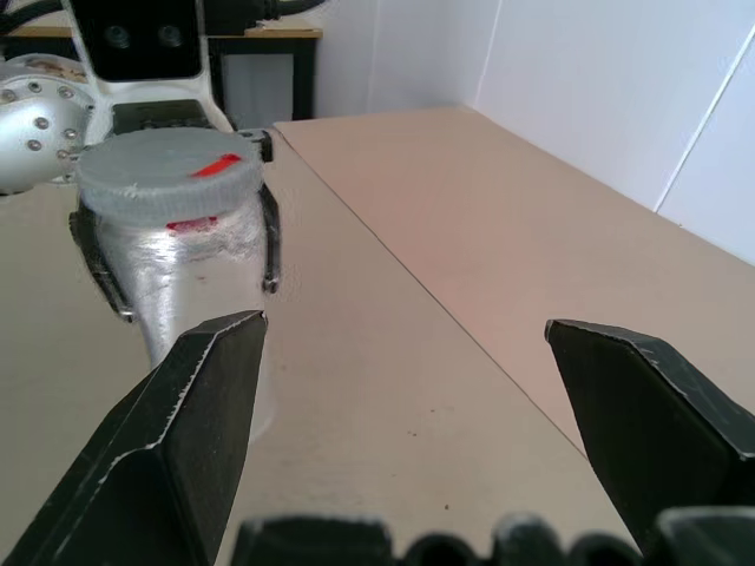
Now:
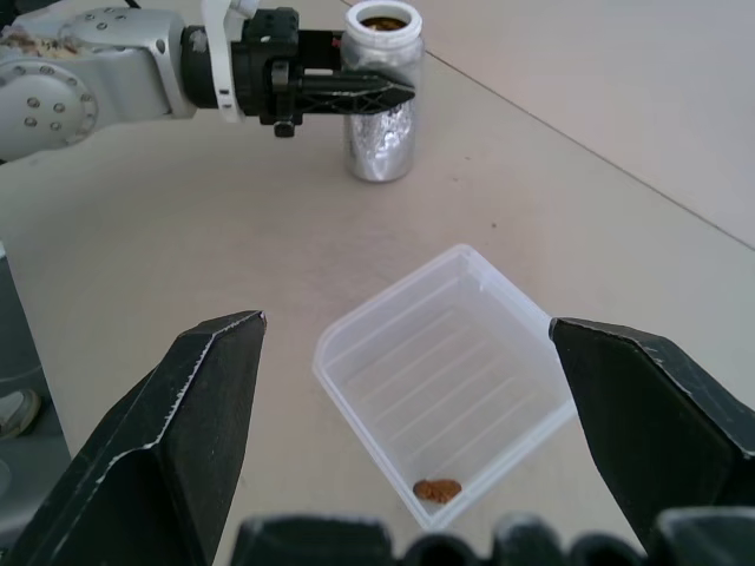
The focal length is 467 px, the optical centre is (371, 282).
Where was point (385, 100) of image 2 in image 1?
moved
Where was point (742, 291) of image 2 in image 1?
out of view
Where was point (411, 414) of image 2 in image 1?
out of view
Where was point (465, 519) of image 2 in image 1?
out of view
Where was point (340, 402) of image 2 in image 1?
out of view
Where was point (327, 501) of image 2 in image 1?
out of view
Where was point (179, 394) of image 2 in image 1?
on the gripper
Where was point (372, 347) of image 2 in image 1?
out of view
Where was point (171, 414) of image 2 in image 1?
on the gripper
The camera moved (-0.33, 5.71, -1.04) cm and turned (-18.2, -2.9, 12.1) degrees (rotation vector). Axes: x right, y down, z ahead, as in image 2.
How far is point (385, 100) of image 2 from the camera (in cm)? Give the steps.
In image 1: it moved, so can't triangulate
Depth ≈ 27.9 cm
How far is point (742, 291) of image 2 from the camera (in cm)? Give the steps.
In image 1: out of view, so can't triangulate
Depth ≈ 27.6 cm
